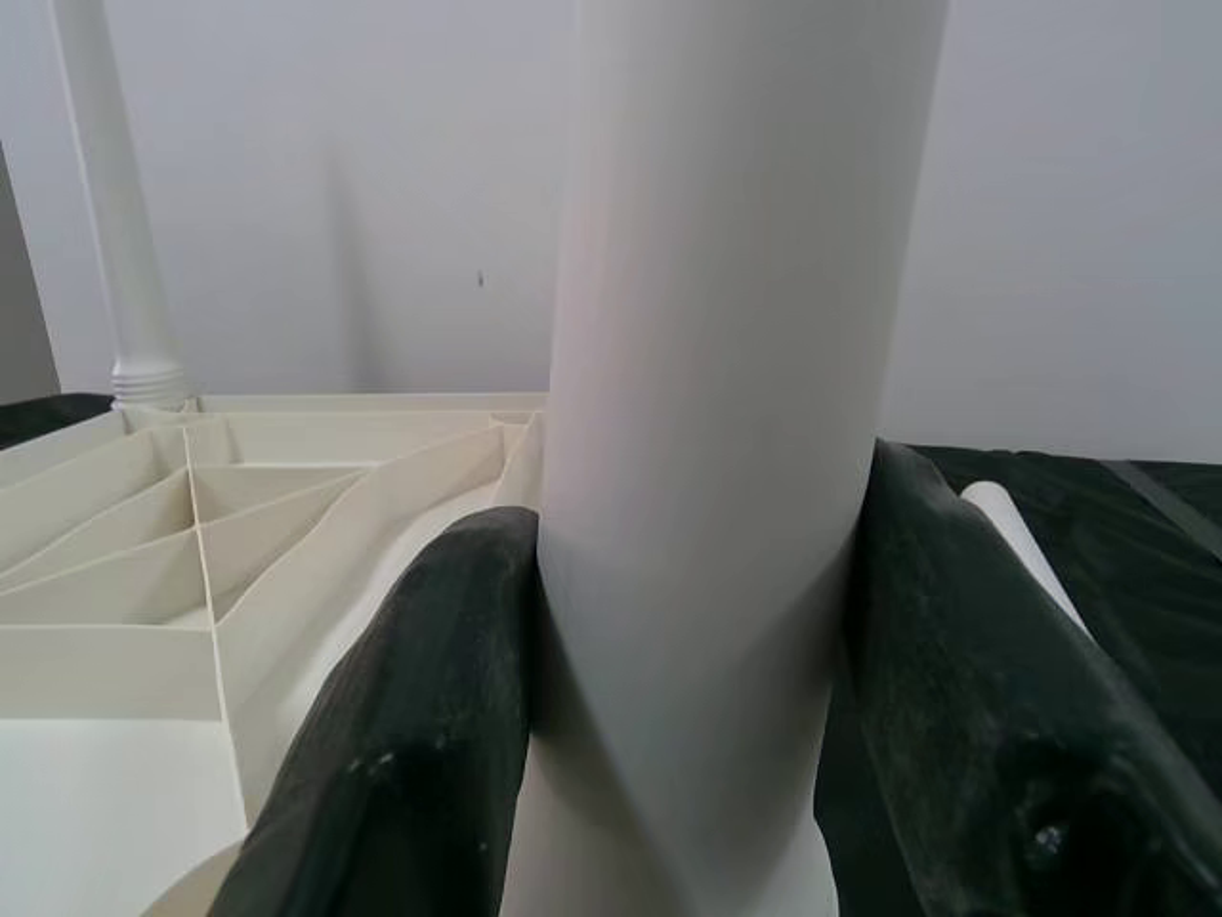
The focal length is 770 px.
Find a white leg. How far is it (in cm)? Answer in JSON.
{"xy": [749, 142], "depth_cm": 6.4}
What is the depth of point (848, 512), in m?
0.076
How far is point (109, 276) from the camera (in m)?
0.508
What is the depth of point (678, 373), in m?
0.069
